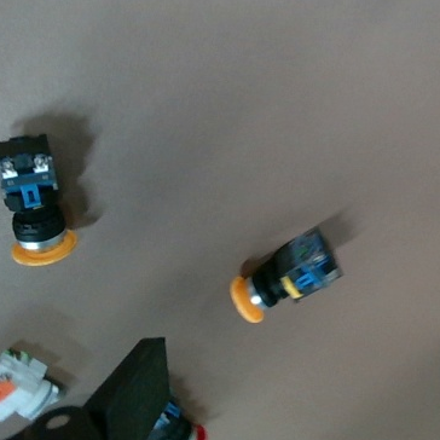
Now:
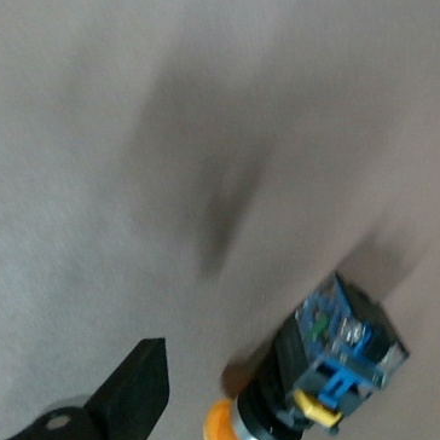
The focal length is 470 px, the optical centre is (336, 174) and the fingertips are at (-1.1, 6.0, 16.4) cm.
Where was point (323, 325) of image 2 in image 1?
[304, 251]
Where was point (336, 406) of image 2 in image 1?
[301, 290]
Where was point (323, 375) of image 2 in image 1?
[299, 273]
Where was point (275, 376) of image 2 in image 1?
[274, 269]
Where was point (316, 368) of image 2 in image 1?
[296, 269]
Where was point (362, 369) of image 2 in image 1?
[318, 275]
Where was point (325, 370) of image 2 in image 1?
[300, 271]
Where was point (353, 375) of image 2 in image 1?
[313, 277]
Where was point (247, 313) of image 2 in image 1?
[265, 237]
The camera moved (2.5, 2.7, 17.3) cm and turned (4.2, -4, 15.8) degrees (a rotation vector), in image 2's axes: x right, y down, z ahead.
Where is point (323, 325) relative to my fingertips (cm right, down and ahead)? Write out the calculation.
Same point in image 1: (304, 251)
Lens distortion: small
Without the rotation = (304, 251) rotated by (-4.2, 4, -15.8) degrees = (363, 288)
Parallax in x = 363 - 323 = 40 px
Pixels from centre = 363 - 336 = 27 px
Depth = (focal length * move right - pixels from centre * move ahead) / parallax = (470 * 2.5 - 27 * 17.3) / 40 = (1175 - 467.1) / 40 = 707.9 / 40 = 17.7 cm
Right of the camera = (x - centre x) * depth / focal length = (323 - 336) * 17.7 / 470 = -0.5 cm
Down from the camera = (y - centre y) * depth / focal length = (325 - 174) * 17.7 / 470 = 5.7 cm
From the fingertips = (right, down, depth) - fingertips = (-0.5, 5.7, 17.7) - (-1.1, 6.0, 16.4) = (0.6, -0.3, 1.3) cm
Between the fingers? maybe
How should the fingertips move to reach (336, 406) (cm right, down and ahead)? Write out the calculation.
Same point in image 1: (301, 290)
Lens distortion: small
Without the rotation = (301, 290) rotated by (-4.2, 4, -15.8) degrees = (371, 328)
Parallax in y = 328 - 406 = -78 px
Pixels from centre = 328 - 174 = 154 px
Depth = (focal length * move down - pixels from centre * move ahead) / parallax = (470 * 2.7 - 154 * 17.3) / (-78) = (1269 - 2664.2) / (-78) = -1395.2 / (-78) = 17.9 cm
Right of the camera = (x - centre x) * depth / focal length = (336 - 336) * 17.9 / 470 = 0.0 cm
Down from the camera = (y - centre y) * depth / focal length = (406 - 174) * 17.9 / 470 = 8.8 cm
From the fingertips = (right, down, depth) - fingertips = (0.0, 8.8, 17.9) - (-1.1, 6.0, 16.4) = (1.1, 2.8, 1.5) cm
Between the fingers? no
